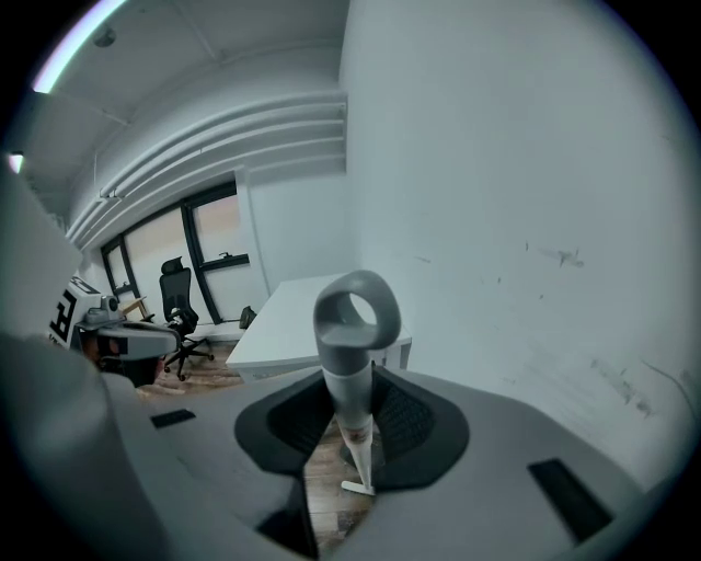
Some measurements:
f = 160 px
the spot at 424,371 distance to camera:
42cm
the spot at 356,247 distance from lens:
133cm
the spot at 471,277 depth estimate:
23cm
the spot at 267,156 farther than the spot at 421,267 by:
83cm
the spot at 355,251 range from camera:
143cm
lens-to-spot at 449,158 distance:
22cm
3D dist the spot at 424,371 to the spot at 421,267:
30cm
